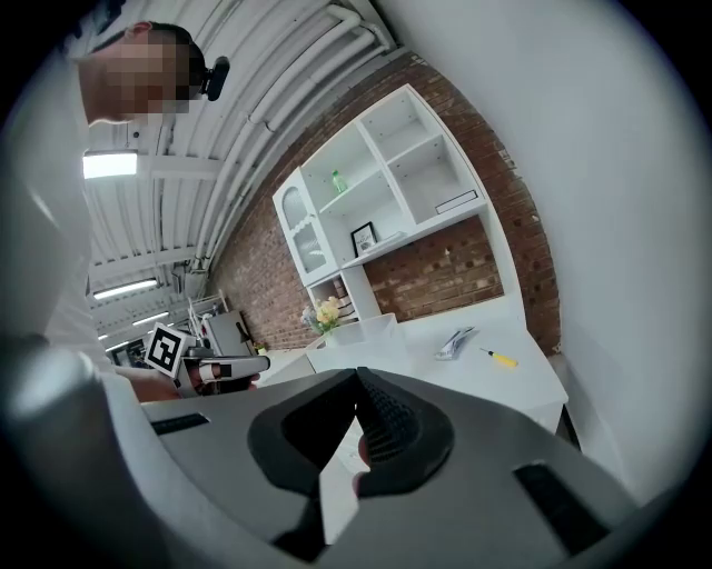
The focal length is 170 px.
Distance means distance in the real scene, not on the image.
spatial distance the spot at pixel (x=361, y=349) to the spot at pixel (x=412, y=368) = 283 mm
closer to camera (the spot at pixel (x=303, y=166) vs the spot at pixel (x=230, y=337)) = the spot at pixel (x=303, y=166)
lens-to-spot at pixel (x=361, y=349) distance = 519 mm
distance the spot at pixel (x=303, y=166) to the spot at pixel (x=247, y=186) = 1071 mm
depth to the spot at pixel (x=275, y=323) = 1925 mm
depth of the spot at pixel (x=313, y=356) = 620 mm
